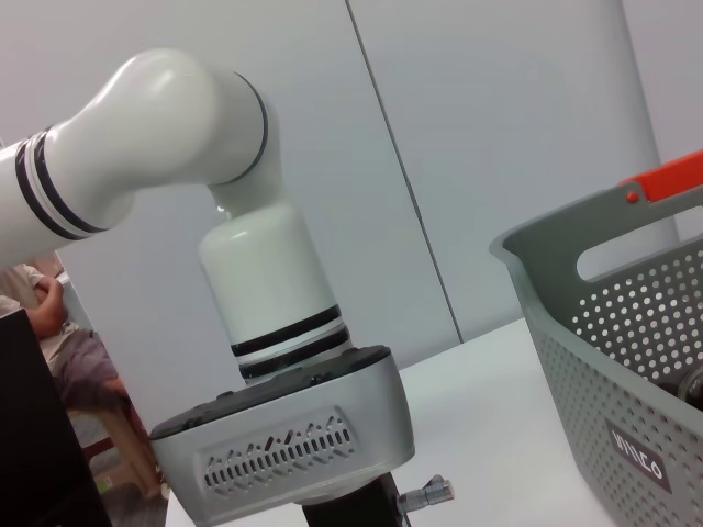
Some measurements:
1. Camera distance of the orange handle clip at (659,181) (cm)? Just the number.
51.8
2. How far is it from the orange handle clip at (659,181) over to pixel (109,466) (cm)? Just the number.
247.8
3. Pixel (524,53) or pixel (637,311): which one is nearer the camera?
pixel (637,311)
4. Is pixel (305,40) or pixel (108,472) the nearer one?
pixel (305,40)
5. Figure out whether pixel (358,279) or pixel (676,254) is nearer the camera.
pixel (676,254)
6. What is the distance between the camera and pixel (109,466) (cm)? Just the number.
254.1
